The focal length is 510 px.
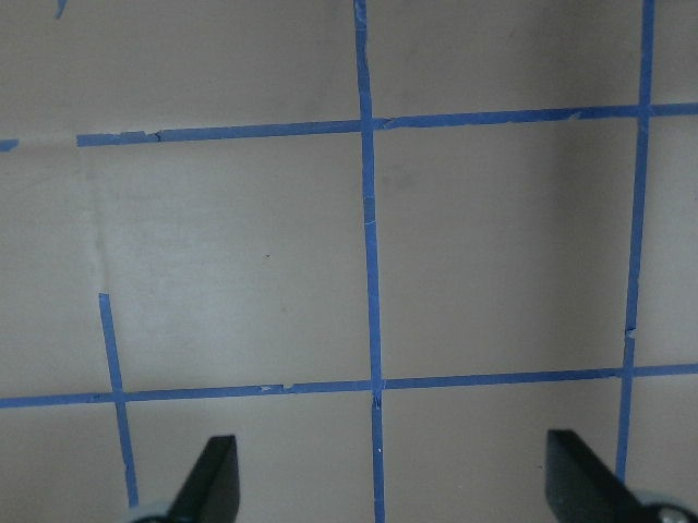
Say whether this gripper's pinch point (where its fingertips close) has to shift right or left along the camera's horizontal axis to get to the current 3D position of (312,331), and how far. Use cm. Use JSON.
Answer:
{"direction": "left", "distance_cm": 4.8}

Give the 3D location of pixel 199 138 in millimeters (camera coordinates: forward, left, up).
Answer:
(437, 131, 106)

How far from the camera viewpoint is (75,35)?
0.42 meters

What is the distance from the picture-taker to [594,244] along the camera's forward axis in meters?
0.46

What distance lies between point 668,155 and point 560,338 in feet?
0.61

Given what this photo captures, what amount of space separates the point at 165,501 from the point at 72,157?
0.34 metres

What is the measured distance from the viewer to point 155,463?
501mm

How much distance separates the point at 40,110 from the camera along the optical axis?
432mm

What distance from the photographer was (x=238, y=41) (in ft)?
1.38

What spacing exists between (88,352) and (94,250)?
99mm

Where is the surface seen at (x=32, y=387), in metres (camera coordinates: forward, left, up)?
(0.484, 0.306, -0.121)

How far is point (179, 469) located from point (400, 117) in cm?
39.8

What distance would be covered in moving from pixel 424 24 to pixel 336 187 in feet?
0.50

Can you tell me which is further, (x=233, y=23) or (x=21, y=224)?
(x=21, y=224)

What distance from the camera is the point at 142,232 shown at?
45.4cm

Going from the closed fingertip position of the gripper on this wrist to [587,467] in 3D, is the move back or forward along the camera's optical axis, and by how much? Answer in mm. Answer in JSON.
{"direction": "back", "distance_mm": 39}

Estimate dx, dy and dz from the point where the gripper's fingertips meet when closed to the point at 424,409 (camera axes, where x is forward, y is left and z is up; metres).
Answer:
(0.330, -0.059, -0.085)

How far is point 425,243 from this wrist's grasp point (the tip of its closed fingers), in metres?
0.31

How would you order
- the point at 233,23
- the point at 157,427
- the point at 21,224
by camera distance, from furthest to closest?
1. the point at 157,427
2. the point at 21,224
3. the point at 233,23

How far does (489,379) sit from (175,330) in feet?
0.98

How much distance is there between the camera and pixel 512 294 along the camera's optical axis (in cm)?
46.6

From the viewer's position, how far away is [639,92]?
16.89 inches

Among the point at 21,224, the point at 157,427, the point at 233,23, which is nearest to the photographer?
the point at 233,23

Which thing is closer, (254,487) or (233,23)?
(233,23)

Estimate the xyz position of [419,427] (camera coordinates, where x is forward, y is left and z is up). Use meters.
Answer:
(0.494, -0.066, -0.162)

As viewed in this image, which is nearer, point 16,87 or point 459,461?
point 16,87

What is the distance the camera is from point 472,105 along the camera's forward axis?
43.1 cm
